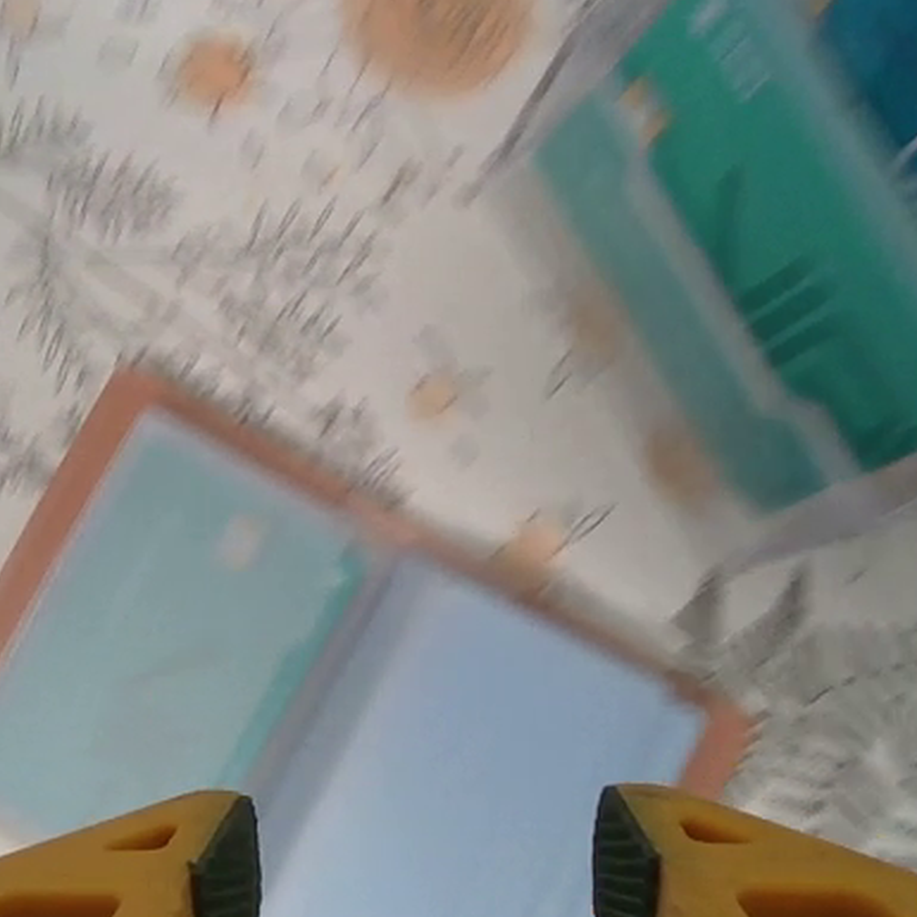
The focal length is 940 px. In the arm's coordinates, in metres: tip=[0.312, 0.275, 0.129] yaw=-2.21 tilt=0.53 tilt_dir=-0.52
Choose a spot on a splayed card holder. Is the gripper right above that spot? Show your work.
Splayed card holder: pixel (301, 710)
Where the gripper would land: (461, 685)
Offset right in the picture ≈ -0.034 m
Offset up in the picture ≈ -0.006 m
Picture right, in the arm's axes = (cos(yaw), sin(yaw)) = (cos(-2.21), sin(-2.21)) = (-0.597, -0.803)
Picture up, in the arm's axes = (-sin(yaw), cos(yaw)) = (0.803, -0.597)
Move = offset right × picture right + offset up × picture up = -0.034 × (-0.597, -0.803) + (-0.006) × (0.803, -0.597) = (0.015, 0.031) m
Target = tip + move = (0.312, 0.275) + (0.015, 0.031) = (0.327, 0.306) m
Distance to move = √(0.015² + 0.031²) = 0.034 m
Lined up (within 0.02 m)? 0.034 ≥ 0.02, so no
